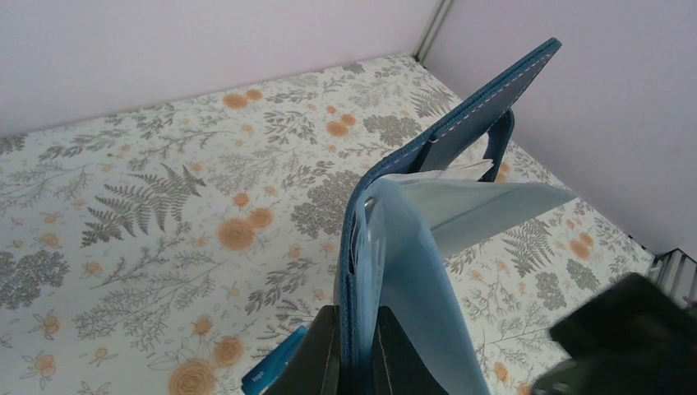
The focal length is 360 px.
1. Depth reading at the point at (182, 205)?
17.9 inches.
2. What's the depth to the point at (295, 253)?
18.1 inches.
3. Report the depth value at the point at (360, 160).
23.9 inches.
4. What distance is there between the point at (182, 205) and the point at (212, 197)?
1.5 inches.
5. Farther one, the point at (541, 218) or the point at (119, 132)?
The point at (541, 218).
